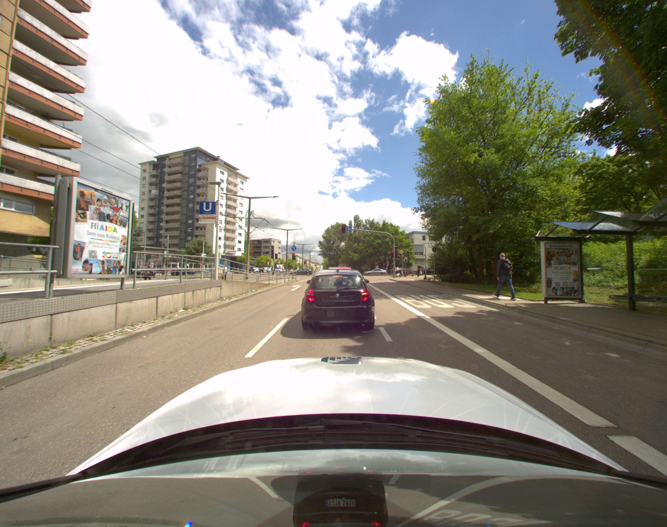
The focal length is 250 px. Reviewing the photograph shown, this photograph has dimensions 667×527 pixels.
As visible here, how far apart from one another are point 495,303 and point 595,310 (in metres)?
2.49

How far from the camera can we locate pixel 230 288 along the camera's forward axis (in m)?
11.3

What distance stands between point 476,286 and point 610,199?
20.0 metres

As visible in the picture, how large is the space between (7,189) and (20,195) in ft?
3.42

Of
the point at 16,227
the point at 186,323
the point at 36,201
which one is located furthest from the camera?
the point at 36,201

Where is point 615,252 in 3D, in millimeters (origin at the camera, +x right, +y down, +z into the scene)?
(14886, -485, 13404)

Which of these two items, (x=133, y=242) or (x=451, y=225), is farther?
(x=451, y=225)

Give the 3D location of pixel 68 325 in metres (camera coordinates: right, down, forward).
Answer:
(-4.86, 1.13, 4.50)

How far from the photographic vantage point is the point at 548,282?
9.00 meters

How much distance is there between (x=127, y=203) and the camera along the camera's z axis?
230 inches

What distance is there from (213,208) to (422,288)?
12.8 m

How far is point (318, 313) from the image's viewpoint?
5386mm

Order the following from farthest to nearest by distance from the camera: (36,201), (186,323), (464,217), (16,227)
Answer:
(36,201), (16,227), (464,217), (186,323)

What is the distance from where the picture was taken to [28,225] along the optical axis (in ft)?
70.3

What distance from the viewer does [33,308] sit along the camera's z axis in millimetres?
3965

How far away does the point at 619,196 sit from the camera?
2422 cm

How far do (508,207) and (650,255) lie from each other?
620 centimetres

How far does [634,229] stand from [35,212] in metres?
38.6

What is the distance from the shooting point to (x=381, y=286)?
17702 millimetres

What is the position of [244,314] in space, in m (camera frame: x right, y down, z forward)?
(-2.95, 1.62, 7.85)

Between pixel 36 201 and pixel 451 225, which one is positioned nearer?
pixel 451 225

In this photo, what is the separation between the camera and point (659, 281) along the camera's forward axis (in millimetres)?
10224

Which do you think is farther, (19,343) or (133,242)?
(133,242)
